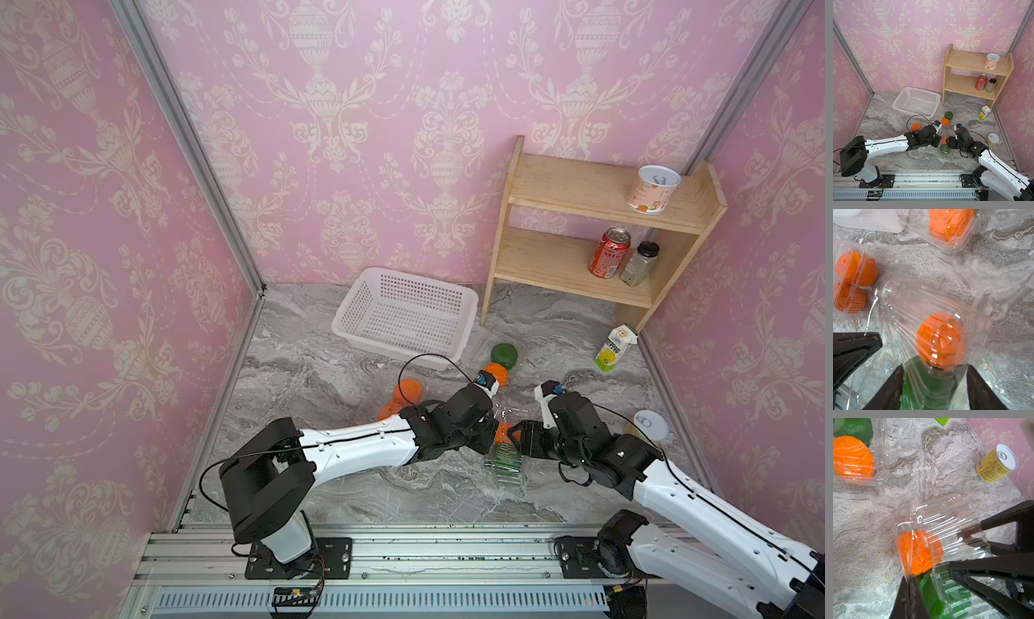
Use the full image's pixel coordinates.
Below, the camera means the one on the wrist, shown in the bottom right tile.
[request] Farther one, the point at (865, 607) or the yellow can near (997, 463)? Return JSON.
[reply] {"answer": "yellow can near (997, 463)"}
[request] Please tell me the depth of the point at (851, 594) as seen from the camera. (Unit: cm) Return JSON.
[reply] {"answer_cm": 14.3}
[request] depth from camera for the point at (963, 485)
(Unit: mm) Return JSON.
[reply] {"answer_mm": 325}
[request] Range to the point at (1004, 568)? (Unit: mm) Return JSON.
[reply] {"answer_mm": 84}
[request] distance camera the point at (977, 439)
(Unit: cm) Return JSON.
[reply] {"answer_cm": 42.2}
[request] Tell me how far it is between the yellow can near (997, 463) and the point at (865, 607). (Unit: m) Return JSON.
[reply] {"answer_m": 0.397}
